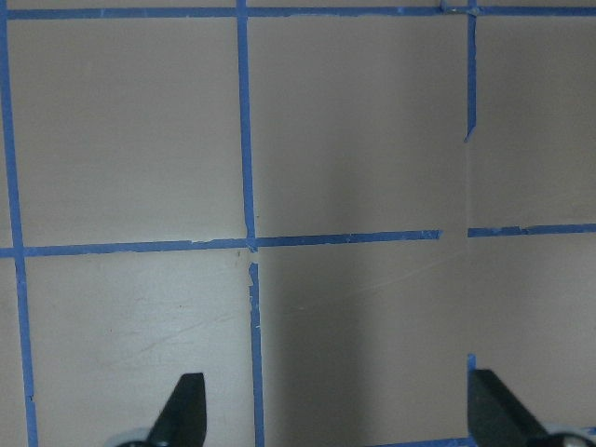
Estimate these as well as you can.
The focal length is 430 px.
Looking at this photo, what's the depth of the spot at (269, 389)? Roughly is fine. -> 47 centimetres
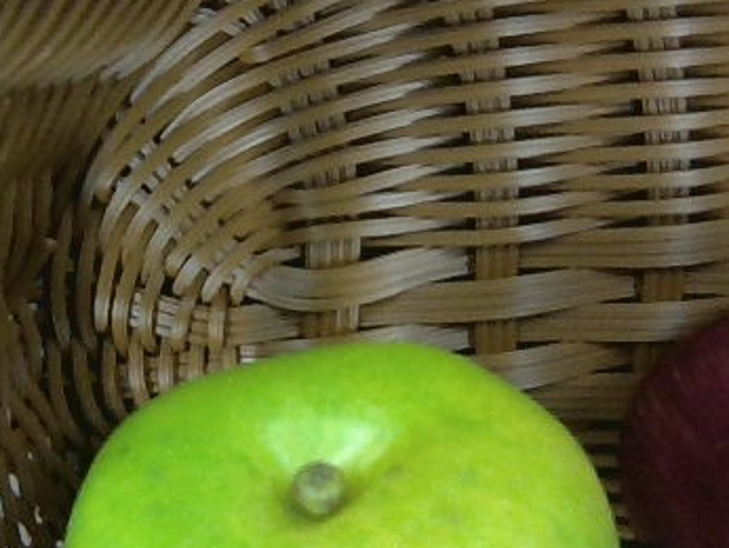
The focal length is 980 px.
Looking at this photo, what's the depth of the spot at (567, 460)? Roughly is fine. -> 14 centimetres
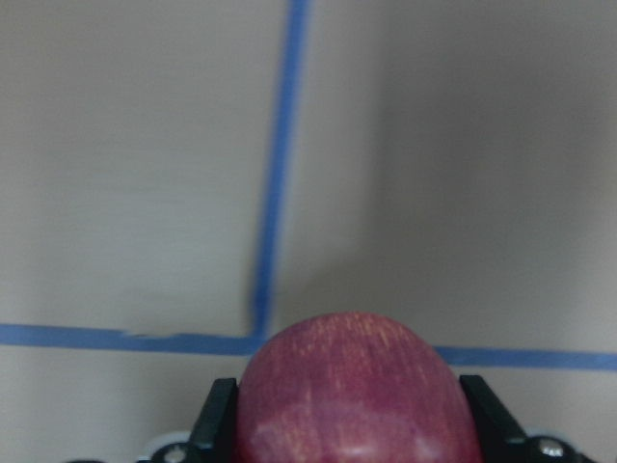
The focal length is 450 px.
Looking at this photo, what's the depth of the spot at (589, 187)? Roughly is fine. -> 23 centimetres
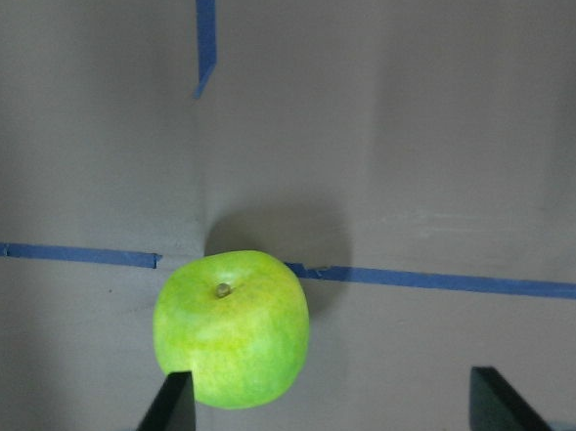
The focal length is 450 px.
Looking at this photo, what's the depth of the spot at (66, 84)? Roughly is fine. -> 25 centimetres
